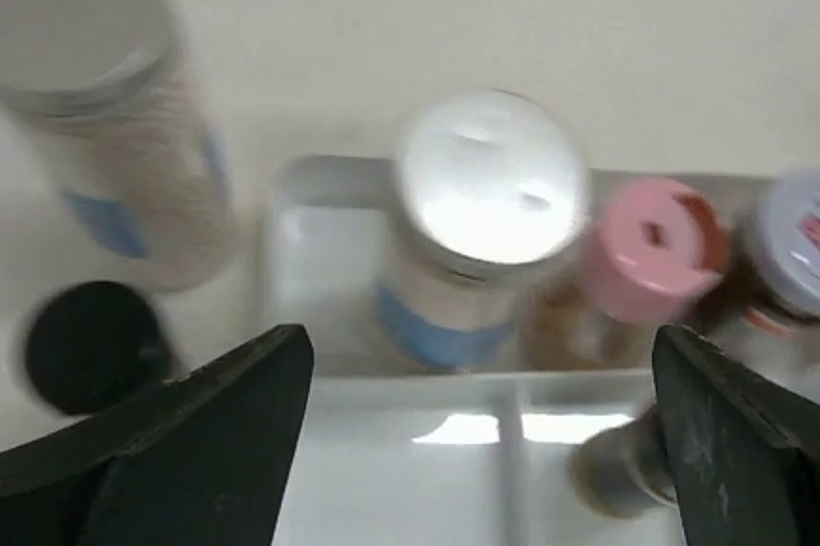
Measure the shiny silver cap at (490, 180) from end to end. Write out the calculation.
Real size ≈ 5.5 cm
Opposite edges: (450, 99), (533, 265)
Size in pixels = sqrt((533 - 450)^2 + (265 - 99)^2) = 186 px
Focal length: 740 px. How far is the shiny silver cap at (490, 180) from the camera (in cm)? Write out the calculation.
Depth = focal length * real size / size in pixels = 740 * 5.5 / 186 = 21.9 cm
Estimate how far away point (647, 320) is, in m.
0.275
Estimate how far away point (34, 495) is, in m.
0.067
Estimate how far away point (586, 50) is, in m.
0.432
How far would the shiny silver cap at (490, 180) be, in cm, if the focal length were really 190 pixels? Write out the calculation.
Depth = focal length * real size / size in pixels = 190 * 5.5 / 186 = 5.6 cm
